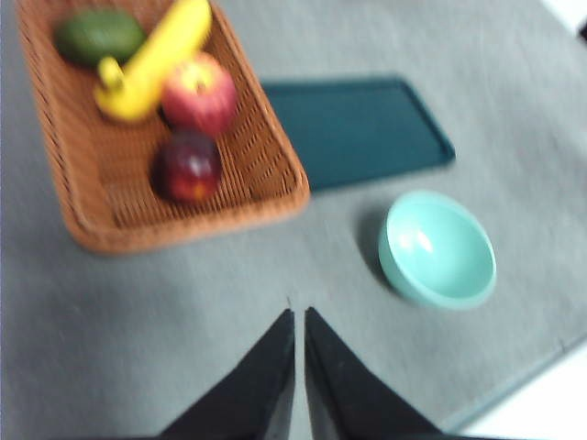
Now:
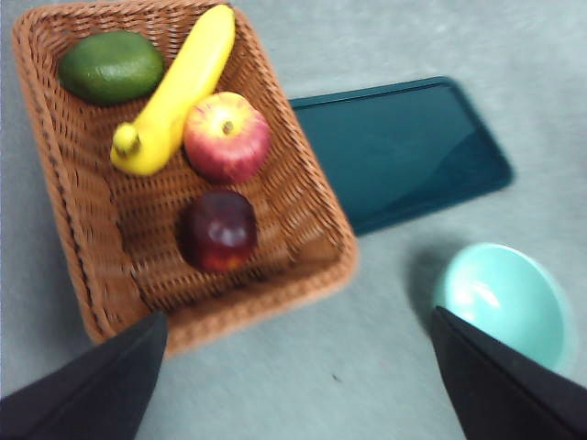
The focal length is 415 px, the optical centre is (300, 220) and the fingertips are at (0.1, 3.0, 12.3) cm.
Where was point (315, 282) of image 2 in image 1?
[269, 205]
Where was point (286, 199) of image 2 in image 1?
[249, 149]
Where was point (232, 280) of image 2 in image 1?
[196, 209]
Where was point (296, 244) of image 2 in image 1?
[256, 183]
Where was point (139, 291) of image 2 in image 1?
[113, 214]
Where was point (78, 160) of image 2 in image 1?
[66, 105]
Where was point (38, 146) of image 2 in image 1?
[33, 84]
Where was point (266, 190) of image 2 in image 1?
[232, 144]
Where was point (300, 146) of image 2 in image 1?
[263, 105]
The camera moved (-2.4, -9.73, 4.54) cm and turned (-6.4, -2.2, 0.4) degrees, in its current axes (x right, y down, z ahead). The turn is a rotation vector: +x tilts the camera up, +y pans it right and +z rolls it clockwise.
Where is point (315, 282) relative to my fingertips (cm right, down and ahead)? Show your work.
Same point in image 1: (269, 205)
Lens distortion: small
Without the rotation = (269, 205) rotated by (6.4, 2.2, -0.4) degrees = (284, 158)
Shift in y = 158 - 282 = -124 px
Pixels from centre = 158 - 220 = -62 px
Depth = (focal length × move down - pixels from centre × move ahead) / shift = (415 × (-9.73) - (-62) × 4.54) / (-124) = (-4037.95 - (-281.48)) / (-124) = -3756.47 / (-124) = 30.3 cm
Right of the camera = (x - centre x) × depth / focal length = (315 - 300) × 30.3 / 415 = 1.1 cm
Down from the camera = (y - centre y) × depth / focal length = (282 - 220) × 30.3 / 415 = 4.5 cm
From the fingertips = (right, down, depth) - fingertips = (1.1, 4.5, 30.3) - (0.1, 3.0, 12.3) = (1.0, 1.5, 18.0) cm
Between the fingers? no
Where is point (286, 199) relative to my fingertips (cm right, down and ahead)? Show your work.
Same point in image 1: (249, 149)
Lens distortion: small
Without the rotation = (249, 149) rotated by (6.4, 2.2, -0.4) degrees = (263, 101)
Shift in y = 101 - 199 = -98 px
Pixels from centre = 101 - 220 = -119 px
Depth = (focal length × move down - pixels from centre × move ahead) / shift = (415 × (-9.73) - (-119) × 4.54) / (-98) = (-4037.95 - (-540.26)) / (-98) = -3497.69 / (-98) = 35.7 cm
Right of the camera = (x - centre x) × depth / focal length = (286 - 300) × 35.7 / 415 = -1.2 cm
Down from the camera = (y - centre y) × depth / focal length = (199 - 220) × 35.7 / 415 = -1.8 cm
From the fingertips = (right, down, depth) - fingertips = (-1.2, -1.8, 35.7) - (0.1, 3.0, 12.3) = (-1.3, -4.8, 23.4) cm
Between the fingers? no
